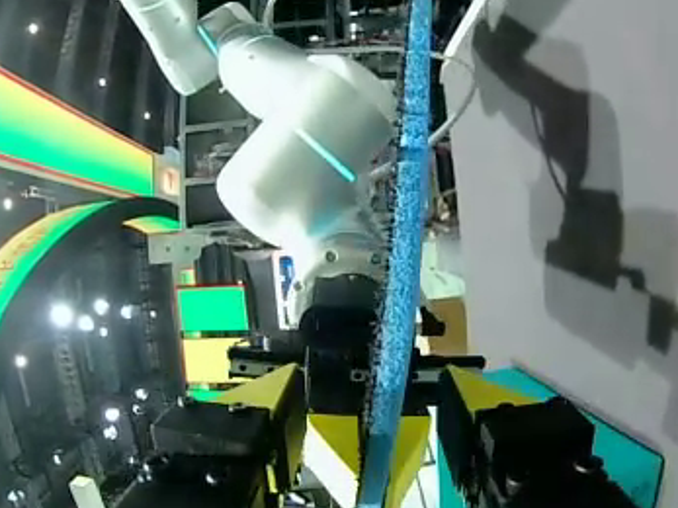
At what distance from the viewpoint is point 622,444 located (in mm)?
302

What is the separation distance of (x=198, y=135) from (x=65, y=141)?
279.1 cm

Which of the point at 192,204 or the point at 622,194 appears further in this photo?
the point at 192,204

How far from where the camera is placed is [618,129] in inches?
12.17

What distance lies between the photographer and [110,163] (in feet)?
14.766

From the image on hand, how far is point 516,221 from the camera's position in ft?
1.883

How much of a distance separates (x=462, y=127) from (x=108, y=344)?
18.736ft

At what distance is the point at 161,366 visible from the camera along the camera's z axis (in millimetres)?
6123

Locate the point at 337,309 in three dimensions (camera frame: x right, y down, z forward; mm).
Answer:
(-1, 30, 220)

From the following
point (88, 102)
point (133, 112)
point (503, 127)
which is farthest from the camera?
point (133, 112)

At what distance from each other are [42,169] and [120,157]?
1280 millimetres

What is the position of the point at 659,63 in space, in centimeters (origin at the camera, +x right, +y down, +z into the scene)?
(25.5, -15.1, 23.2)

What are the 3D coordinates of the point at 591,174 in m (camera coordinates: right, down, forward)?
(0.261, -0.080, 0.368)

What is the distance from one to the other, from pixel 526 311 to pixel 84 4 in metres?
6.097

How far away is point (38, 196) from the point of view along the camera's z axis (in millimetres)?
4028

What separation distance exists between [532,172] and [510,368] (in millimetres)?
329

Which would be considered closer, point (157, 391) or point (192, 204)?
point (192, 204)

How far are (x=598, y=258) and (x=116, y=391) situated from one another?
20.345ft

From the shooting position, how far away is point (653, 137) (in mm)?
261

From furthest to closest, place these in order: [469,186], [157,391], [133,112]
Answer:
1. [157,391]
2. [133,112]
3. [469,186]

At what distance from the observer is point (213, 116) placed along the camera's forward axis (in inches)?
86.98

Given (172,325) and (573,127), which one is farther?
(172,325)

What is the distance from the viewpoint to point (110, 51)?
4701mm
